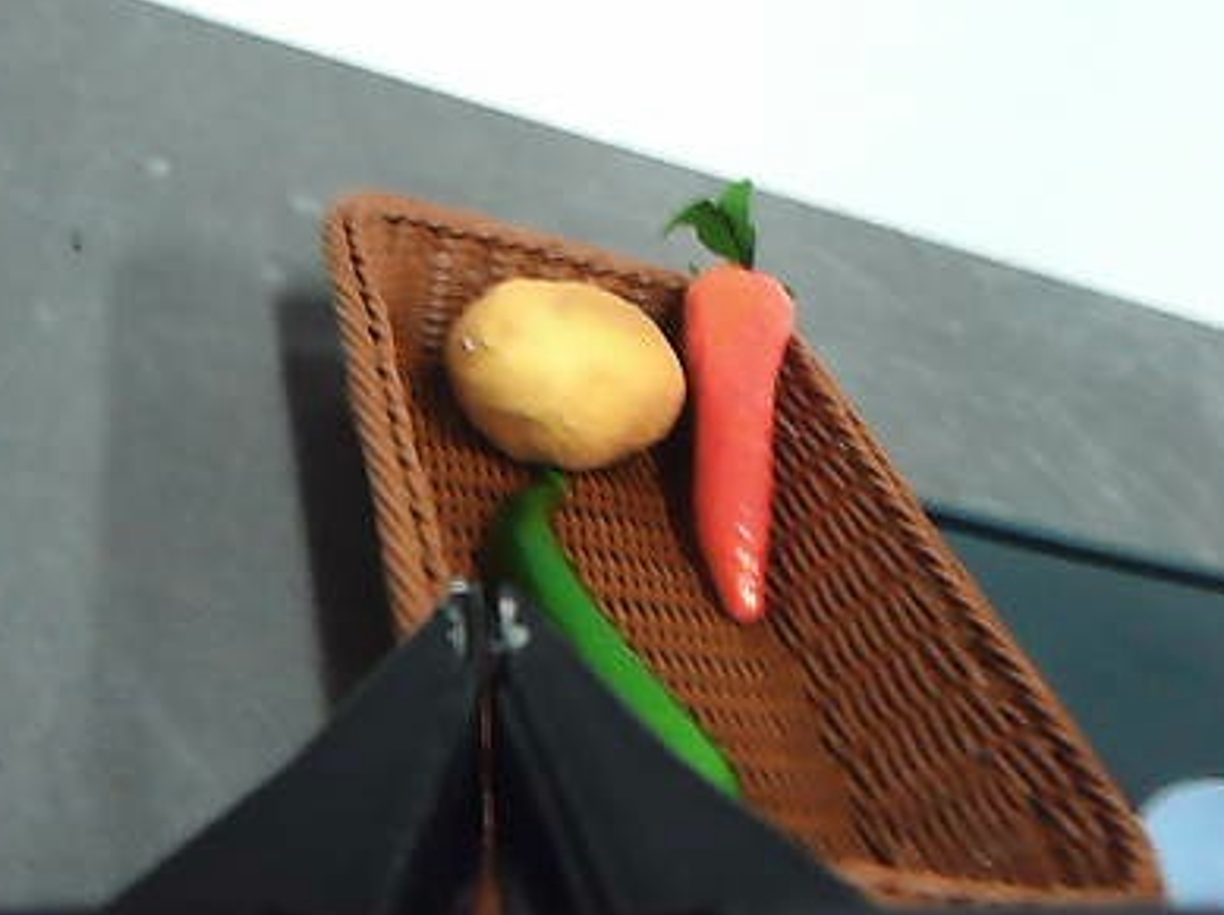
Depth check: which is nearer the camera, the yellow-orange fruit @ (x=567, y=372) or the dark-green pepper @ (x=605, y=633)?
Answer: the dark-green pepper
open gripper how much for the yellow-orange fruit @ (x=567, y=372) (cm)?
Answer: 8.1cm
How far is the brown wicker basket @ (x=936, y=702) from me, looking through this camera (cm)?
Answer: 40.8cm
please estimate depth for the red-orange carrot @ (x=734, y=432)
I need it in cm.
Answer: 48.0cm
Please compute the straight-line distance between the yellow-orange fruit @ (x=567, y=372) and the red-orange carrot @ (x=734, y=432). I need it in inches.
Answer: 2.6in
